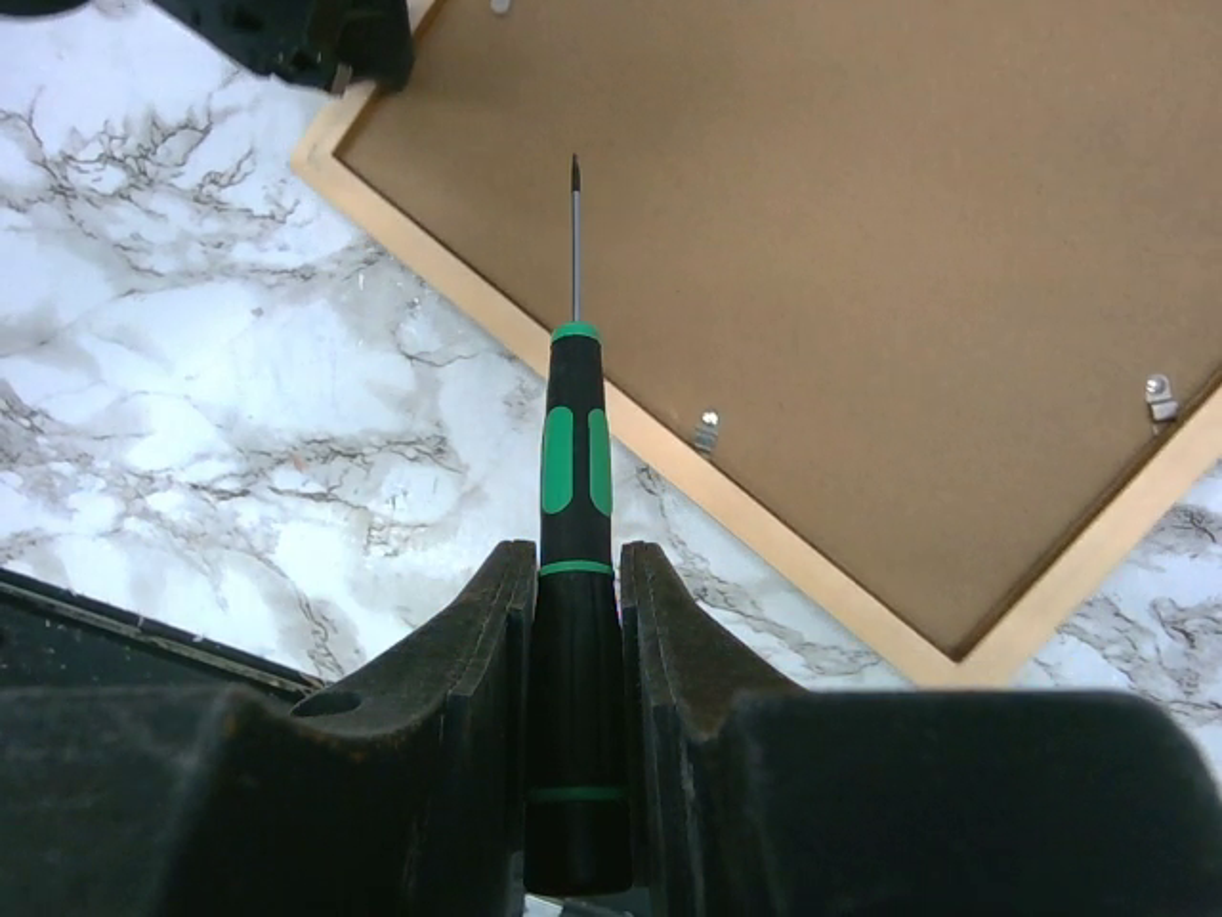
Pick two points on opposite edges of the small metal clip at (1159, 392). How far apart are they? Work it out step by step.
True size: about 1.7 cm
Endpoints: (1154, 374), (1168, 420)
Size in the image = sqrt((1168 - 1154)^2 + (420 - 374)^2) = 48 px
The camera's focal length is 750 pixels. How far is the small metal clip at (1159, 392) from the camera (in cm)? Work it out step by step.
Depth = focal length * true size / size in the image = 750 * 1.7 / 48 = 26.6 cm
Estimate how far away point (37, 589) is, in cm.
35.7
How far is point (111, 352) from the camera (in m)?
0.341
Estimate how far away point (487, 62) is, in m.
0.296
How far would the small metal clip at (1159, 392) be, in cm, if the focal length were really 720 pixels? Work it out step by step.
Depth = focal length * true size / size in the image = 720 * 1.7 / 48 = 25.5 cm
